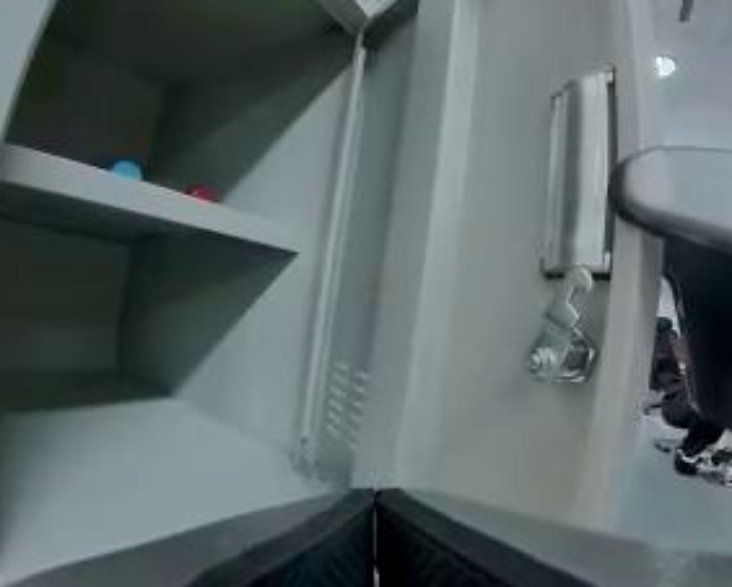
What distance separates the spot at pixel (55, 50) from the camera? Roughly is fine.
about 40 centimeters
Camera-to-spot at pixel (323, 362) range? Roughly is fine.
about 33 centimeters
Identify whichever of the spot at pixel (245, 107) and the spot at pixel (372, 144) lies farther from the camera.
the spot at pixel (245, 107)
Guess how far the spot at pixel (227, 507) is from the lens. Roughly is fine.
about 24 centimeters
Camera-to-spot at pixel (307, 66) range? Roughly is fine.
about 40 centimeters
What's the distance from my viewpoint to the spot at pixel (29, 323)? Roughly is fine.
about 43 centimeters
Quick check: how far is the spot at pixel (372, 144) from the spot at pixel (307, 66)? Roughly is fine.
about 15 centimeters
